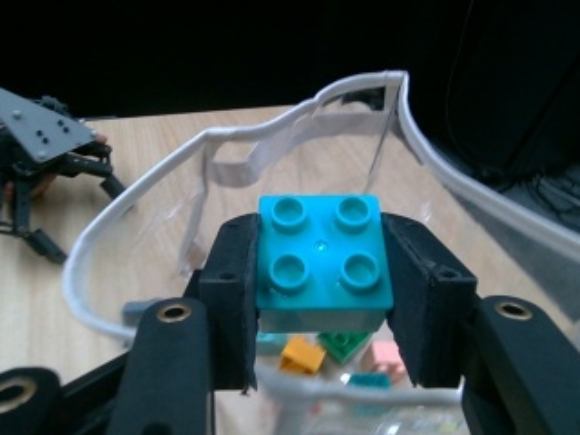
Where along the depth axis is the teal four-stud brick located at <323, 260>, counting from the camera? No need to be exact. 10 centimeters
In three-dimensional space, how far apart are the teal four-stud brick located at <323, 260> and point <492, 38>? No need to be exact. 159 centimeters
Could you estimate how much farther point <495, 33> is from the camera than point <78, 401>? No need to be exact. 130 centimeters
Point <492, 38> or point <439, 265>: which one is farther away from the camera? point <492, 38>
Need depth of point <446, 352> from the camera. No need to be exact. 8 centimeters
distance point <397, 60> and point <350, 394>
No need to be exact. 152 centimeters
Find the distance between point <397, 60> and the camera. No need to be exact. 145 centimeters
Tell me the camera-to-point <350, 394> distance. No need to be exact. 13 centimeters
